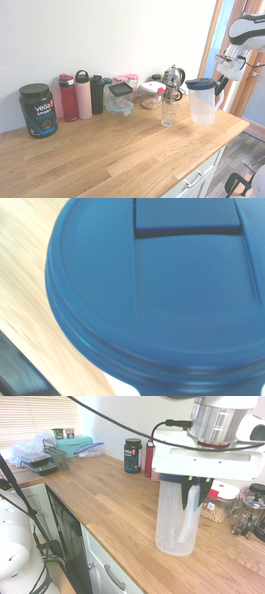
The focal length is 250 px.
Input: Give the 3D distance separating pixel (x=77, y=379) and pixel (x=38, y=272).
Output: approximately 19.8 cm
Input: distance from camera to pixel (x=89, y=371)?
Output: approximately 40.6 cm
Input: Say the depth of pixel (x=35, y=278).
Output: approximately 44.7 cm
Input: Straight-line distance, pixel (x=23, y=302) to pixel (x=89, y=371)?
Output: approximately 16.5 cm
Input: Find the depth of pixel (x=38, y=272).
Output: approximately 44.9 cm
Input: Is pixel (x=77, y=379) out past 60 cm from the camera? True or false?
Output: false
